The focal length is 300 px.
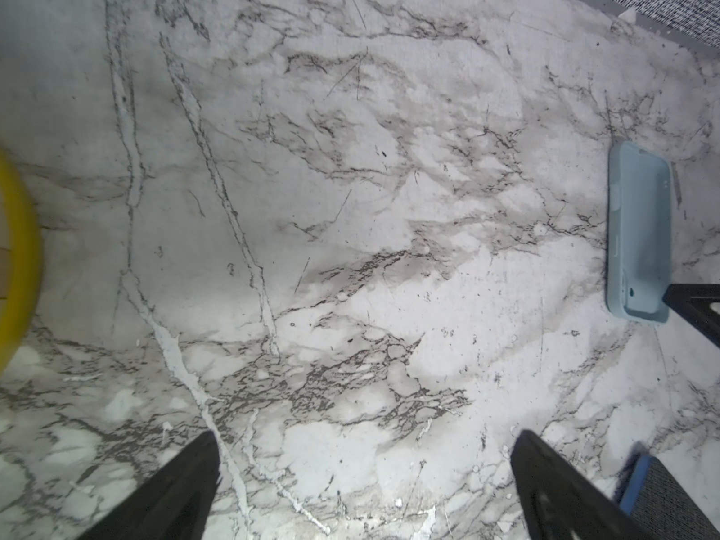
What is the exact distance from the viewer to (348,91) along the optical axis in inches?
7.74

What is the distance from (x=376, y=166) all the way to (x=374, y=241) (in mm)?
47

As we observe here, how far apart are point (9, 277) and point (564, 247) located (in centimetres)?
34.1

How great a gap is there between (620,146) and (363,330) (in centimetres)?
28.0

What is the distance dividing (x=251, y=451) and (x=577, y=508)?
148 mm

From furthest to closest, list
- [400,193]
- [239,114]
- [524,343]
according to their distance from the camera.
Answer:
[524,343] → [400,193] → [239,114]

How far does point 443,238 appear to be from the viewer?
0.690ft

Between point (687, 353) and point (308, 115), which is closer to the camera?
point (308, 115)

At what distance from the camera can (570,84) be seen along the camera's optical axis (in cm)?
26.6

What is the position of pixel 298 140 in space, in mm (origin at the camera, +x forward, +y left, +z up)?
(184, 37, 73)

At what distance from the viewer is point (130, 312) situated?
14.9 cm

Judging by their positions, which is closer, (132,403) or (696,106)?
(132,403)

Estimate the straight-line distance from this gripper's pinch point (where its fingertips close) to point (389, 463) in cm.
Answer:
11.0

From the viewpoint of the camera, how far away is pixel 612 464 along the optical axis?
24.7 centimetres

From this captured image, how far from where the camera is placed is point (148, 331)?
5.91 inches

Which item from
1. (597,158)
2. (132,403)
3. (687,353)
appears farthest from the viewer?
(687,353)

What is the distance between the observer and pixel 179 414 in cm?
15.1

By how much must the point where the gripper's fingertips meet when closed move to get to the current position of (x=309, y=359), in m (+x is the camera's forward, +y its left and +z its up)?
(0.081, 0.029, 0.004)

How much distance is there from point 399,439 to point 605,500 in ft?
0.46

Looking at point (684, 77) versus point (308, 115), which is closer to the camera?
point (308, 115)

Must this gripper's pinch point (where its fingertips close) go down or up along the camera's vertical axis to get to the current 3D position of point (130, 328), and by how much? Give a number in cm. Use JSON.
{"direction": "up", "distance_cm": 2.6}

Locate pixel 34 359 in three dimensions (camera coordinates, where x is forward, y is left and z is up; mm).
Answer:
(135, 146, -38)

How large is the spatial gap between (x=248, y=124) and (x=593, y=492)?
0.20 m

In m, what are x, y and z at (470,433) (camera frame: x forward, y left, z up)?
(0.204, -0.076, -0.105)

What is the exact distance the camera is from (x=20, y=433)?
132mm

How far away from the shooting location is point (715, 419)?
0.979ft

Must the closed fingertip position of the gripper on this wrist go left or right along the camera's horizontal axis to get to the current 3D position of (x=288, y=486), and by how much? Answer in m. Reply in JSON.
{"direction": "left", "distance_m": 0.040}
